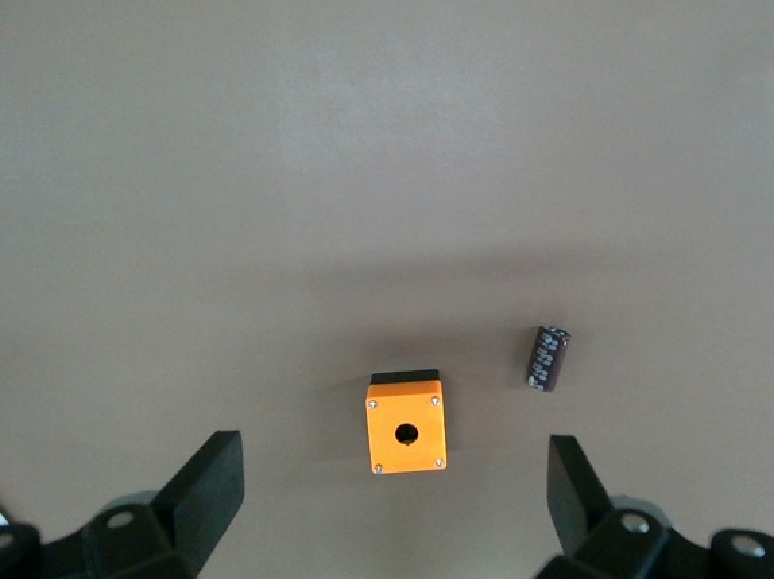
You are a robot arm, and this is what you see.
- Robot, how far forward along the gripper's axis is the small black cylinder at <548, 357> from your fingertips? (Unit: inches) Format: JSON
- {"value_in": 14.0}
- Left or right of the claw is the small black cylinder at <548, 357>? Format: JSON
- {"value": "right"}
